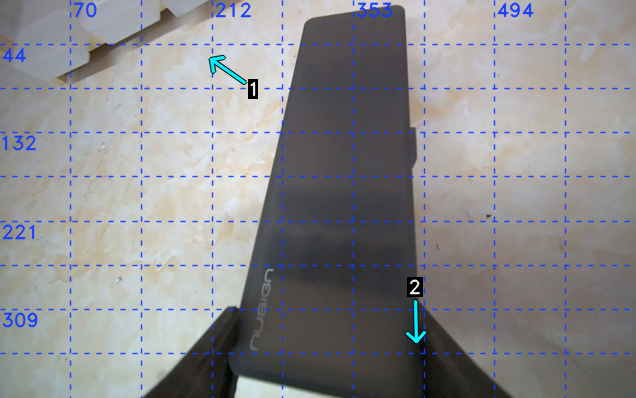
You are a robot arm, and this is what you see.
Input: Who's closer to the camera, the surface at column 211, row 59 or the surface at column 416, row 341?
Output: The surface at column 416, row 341.
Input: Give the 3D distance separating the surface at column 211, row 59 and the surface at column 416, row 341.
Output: 291 mm.
